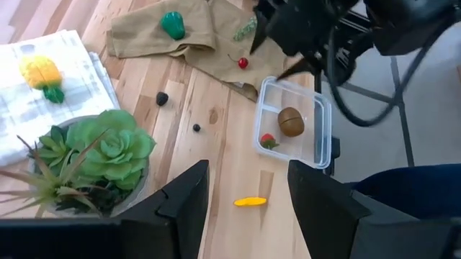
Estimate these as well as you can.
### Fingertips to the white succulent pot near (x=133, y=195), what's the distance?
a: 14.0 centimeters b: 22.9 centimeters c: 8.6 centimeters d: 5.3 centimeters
b

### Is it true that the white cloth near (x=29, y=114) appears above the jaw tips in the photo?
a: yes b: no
a

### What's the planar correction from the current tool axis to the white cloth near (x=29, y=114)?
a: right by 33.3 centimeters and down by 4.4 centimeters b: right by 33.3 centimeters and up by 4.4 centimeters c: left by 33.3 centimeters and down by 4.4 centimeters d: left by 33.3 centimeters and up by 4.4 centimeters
c

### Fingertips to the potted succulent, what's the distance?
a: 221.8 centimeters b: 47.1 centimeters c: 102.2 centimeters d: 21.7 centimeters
d

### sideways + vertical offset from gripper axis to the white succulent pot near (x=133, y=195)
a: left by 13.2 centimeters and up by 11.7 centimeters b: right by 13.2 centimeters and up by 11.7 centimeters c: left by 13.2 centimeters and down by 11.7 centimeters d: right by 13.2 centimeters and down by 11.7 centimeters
c

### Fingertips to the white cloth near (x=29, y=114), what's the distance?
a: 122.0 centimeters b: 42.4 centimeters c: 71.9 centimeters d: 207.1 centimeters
b

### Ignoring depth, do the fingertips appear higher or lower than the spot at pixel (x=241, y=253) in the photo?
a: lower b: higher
b

